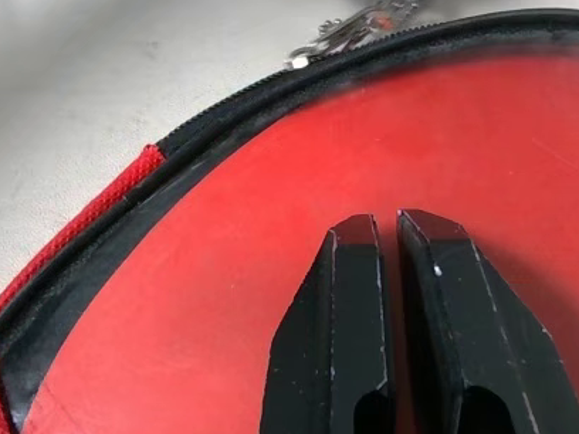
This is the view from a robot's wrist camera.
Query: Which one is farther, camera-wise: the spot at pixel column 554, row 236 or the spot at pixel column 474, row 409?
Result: spot at pixel column 554, row 236
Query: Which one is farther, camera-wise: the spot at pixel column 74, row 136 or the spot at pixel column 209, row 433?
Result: spot at pixel column 74, row 136
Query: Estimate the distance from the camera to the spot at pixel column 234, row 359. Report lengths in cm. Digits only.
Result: 10.2
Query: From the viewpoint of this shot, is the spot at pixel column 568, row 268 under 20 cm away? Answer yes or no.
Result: yes
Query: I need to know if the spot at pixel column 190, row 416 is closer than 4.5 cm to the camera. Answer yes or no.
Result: no
